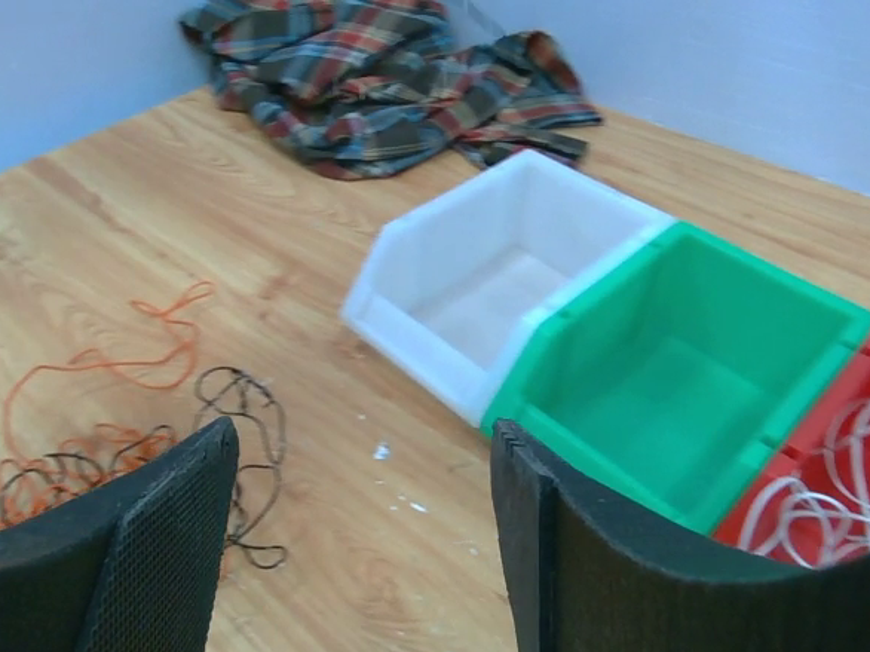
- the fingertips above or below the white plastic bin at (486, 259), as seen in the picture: Below
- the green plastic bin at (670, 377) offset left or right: Right by 0.184 meters
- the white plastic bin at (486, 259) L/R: Right
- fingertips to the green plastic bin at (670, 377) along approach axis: 0.170 meters
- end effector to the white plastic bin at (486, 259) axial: 0.282 meters
